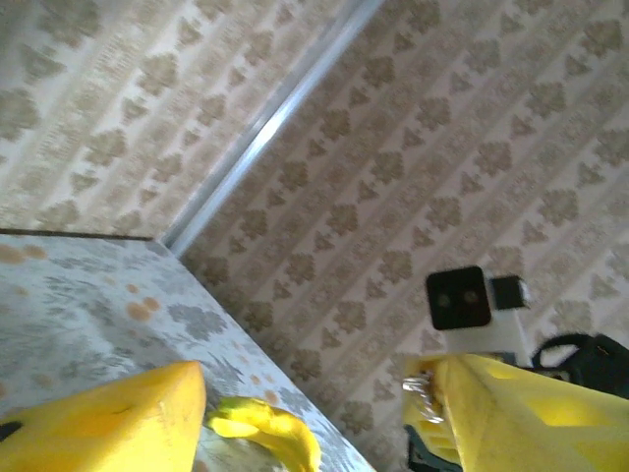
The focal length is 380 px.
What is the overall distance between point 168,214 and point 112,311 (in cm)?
30.8

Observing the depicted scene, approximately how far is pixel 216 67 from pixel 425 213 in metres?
0.452

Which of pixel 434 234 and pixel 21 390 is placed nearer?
pixel 21 390

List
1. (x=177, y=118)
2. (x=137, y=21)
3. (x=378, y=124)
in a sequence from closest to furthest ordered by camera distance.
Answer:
(x=137, y=21)
(x=177, y=118)
(x=378, y=124)

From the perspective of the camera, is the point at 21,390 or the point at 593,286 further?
the point at 593,286

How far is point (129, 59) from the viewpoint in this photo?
1.639ft

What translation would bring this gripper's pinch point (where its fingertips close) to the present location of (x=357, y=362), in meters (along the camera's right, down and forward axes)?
(0.076, 0.213, 0.658)

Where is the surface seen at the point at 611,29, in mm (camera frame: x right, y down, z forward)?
(508, -357, 657)

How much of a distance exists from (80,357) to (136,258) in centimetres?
28.5

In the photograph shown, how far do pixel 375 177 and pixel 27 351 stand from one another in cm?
60.5

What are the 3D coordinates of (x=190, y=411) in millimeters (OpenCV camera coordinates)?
(-27, 37, 81)

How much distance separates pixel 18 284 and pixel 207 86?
401 mm

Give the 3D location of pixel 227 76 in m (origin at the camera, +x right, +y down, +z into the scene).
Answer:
(-0.156, -0.276, 0.657)

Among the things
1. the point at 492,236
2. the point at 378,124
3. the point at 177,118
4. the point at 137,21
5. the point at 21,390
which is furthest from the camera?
the point at 378,124

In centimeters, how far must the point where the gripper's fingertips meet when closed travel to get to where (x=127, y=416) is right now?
4.4

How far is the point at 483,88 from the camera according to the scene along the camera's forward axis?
713mm

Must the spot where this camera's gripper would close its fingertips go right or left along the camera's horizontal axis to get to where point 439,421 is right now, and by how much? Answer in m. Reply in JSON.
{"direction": "right", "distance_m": 0.054}

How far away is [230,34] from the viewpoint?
1.966 ft

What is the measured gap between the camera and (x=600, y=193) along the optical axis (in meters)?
0.653

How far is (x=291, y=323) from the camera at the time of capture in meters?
0.795

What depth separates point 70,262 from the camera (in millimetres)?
560

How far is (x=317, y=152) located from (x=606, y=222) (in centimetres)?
53.8

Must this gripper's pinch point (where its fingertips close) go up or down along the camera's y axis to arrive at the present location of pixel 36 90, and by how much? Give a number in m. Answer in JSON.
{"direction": "up", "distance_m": 0.203}

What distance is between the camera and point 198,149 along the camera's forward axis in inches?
28.97

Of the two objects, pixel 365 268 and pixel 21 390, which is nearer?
pixel 21 390

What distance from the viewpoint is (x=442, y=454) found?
192 millimetres

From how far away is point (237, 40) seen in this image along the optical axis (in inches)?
24.38
